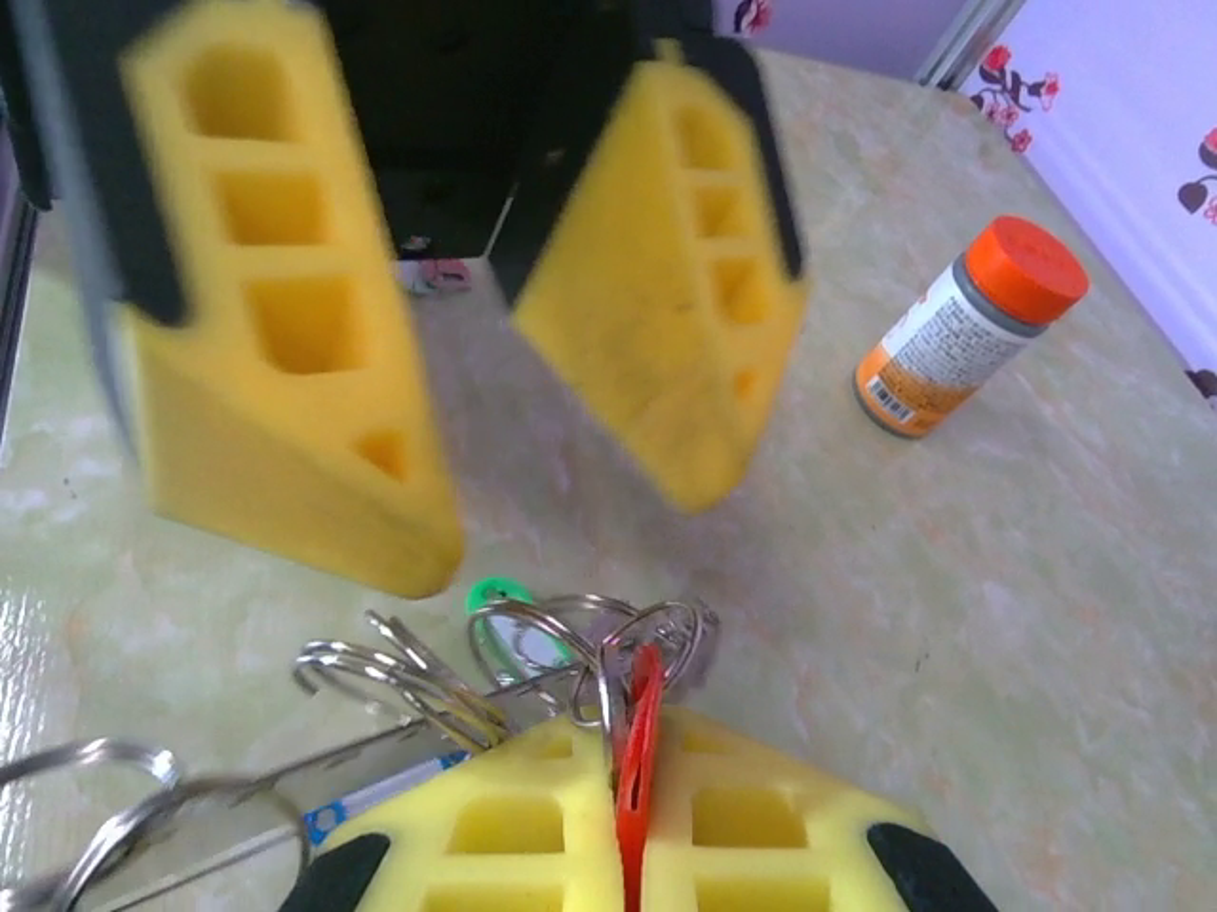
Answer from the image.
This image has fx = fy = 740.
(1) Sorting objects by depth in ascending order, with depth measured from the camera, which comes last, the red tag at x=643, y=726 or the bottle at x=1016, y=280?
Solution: the bottle
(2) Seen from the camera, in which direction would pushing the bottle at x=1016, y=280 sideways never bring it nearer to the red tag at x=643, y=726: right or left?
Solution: right
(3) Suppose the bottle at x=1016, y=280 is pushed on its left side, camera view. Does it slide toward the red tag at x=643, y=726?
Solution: no
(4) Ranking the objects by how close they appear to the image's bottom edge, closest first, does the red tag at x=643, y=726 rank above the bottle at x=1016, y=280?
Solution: yes
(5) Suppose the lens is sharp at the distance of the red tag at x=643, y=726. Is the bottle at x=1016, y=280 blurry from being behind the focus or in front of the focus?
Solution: behind the focus
